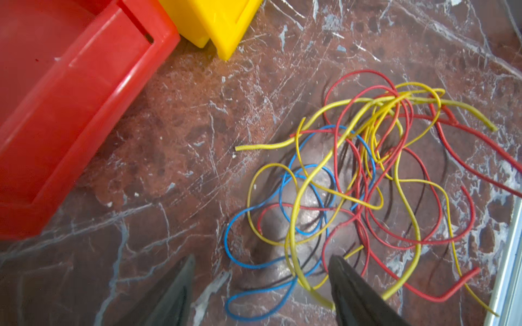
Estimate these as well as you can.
**Determine, in the wrist camera frame, whether the TCP must shift up or down to point straight at the red bin at x=85, y=99. Answer in JSON.**
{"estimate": "up"}

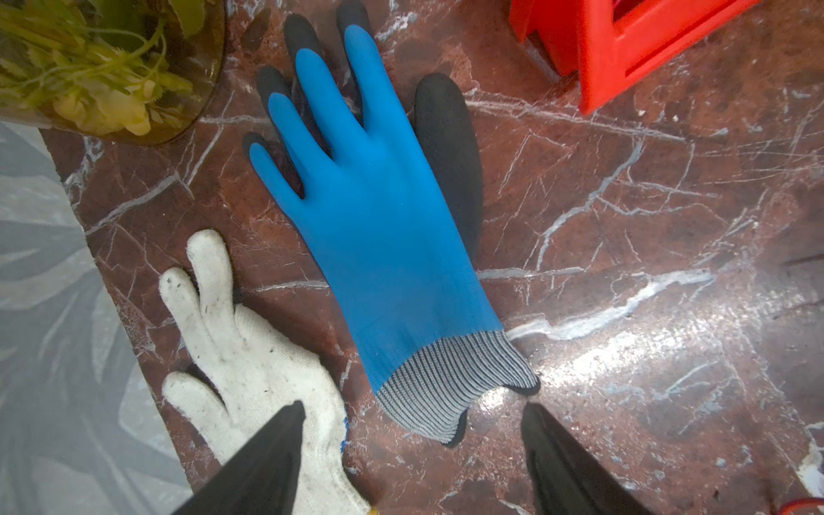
**Determine, in the wrist camera frame, whether the TCP must shift up or down to point straight at the blue glove at x=379, y=214. Answer in JSON.**
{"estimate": "up"}

